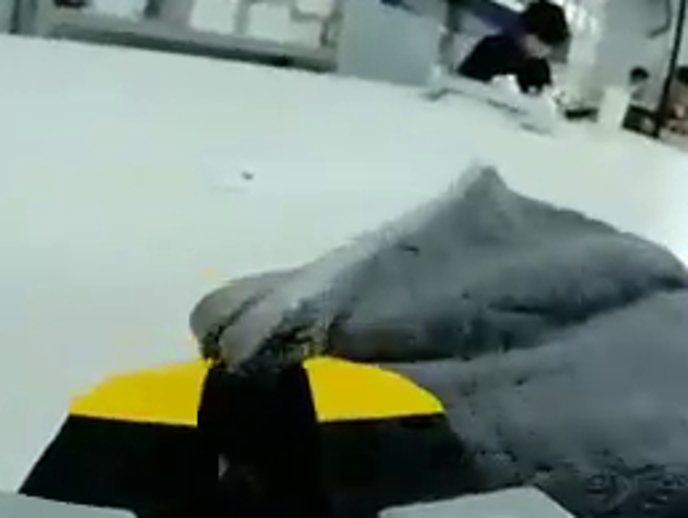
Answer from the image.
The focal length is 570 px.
[request] Find the distance between point (364, 14) and the camera.
[A] 2124 mm [B] 6625 mm [C] 3103 mm [D] 4534 mm
[reply] [A] 2124 mm
[request] Along the viewing direction, how far away is point (348, 46)?
[A] 2132 mm [B] 3820 mm [C] 6845 mm [D] 12267 mm
[reply] [A] 2132 mm
[request] Depth of point (385, 204) from the viewer?
[A] 2391 mm [B] 435 mm [C] 767 mm [D] 1354 mm
[reply] [B] 435 mm
[request] Please tell me whether point (681, 201) or point (334, 1) is farther from the camera.
[A] point (334, 1) [B] point (681, 201)
[reply] [A] point (334, 1)
[request] Is point (260, 153) further away from the camera than point (217, 273)?
[A] No [B] Yes
[reply] [B] Yes
[request] Could you work out the distance between point (348, 46) and point (217, 273)?
[A] 20258 mm [B] 2046 mm [C] 9434 mm [D] 4393 mm
[reply] [B] 2046 mm
